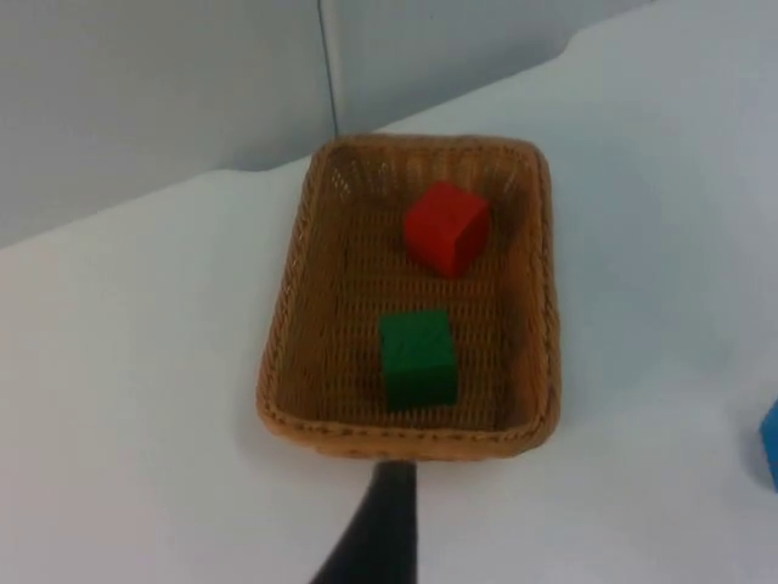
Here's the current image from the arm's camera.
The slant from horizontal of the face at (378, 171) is 74 degrees.
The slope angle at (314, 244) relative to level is 69 degrees.
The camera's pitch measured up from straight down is 39 degrees.
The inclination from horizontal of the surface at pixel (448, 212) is 0 degrees.
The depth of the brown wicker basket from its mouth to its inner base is 57 millimeters.
